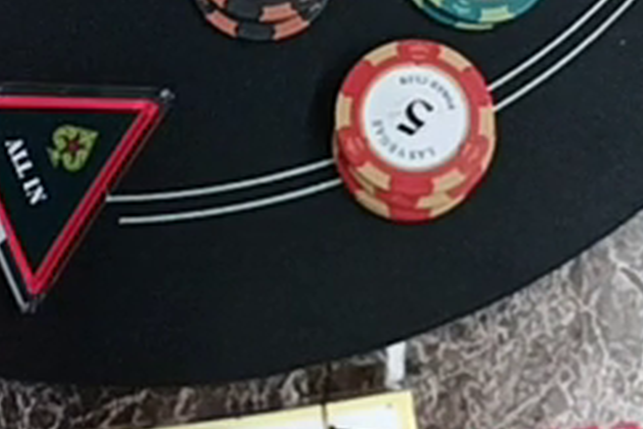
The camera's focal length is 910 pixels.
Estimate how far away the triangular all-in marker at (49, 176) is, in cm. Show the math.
Actual size ≈ 5.5 cm
Opposite edges: (46, 293), (53, 86)
Size in pixels = sqrt((53 - 46)^2 + (293 - 86)^2) = 207 px
Distance from the camera = focal length * actual size / size in pixels = 910 * 5.5 / 207 = 24.2 cm
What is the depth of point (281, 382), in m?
0.236
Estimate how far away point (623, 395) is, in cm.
23.7
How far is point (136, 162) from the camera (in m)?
0.237
